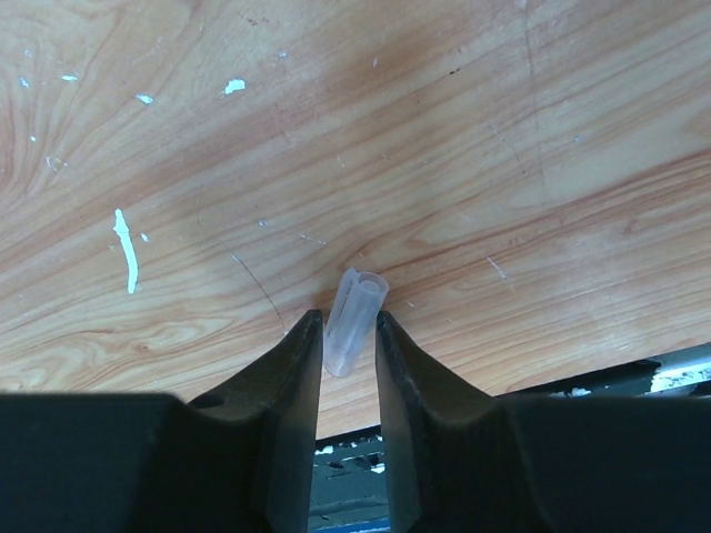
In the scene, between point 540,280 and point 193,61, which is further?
point 540,280

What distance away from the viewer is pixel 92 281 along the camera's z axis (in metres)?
0.155

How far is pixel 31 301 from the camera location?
0.164 metres

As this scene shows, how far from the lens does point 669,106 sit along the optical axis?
10.5cm

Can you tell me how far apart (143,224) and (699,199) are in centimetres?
16.4

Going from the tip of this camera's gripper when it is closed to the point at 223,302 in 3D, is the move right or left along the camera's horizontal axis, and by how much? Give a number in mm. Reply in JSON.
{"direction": "left", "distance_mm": 39}

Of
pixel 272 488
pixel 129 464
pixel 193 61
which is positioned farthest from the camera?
pixel 193 61

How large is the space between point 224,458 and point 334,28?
0.098 metres

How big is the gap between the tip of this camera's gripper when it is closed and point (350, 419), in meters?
0.055

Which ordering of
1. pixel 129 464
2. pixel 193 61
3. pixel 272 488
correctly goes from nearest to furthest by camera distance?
pixel 129 464 < pixel 272 488 < pixel 193 61

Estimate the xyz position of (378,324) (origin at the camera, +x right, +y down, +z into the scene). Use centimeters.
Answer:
(0.8, 1.9, 13.5)

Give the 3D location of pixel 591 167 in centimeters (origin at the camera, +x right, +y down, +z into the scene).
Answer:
(6.4, -2.6, 11.5)

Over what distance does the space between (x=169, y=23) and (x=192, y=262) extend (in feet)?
0.235

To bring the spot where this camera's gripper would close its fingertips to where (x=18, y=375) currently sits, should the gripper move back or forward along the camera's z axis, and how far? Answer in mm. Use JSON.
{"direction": "forward", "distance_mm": 40}

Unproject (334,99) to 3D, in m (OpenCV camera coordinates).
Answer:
(-0.005, -0.043, 0.113)

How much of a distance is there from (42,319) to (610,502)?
198 millimetres

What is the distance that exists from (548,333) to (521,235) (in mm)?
40

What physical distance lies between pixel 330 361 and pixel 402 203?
6.4cm

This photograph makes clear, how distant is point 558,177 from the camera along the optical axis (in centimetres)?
11.7

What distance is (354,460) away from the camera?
196 millimetres

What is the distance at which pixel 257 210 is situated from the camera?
5.22 inches

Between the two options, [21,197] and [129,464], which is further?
[21,197]

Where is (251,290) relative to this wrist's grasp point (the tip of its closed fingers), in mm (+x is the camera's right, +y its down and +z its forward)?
(-28, -10, 0)

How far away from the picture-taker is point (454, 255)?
13.4cm

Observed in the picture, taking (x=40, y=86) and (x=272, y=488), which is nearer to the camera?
(x=272, y=488)

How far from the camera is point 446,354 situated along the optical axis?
15.6 cm

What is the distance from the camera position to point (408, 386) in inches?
3.28
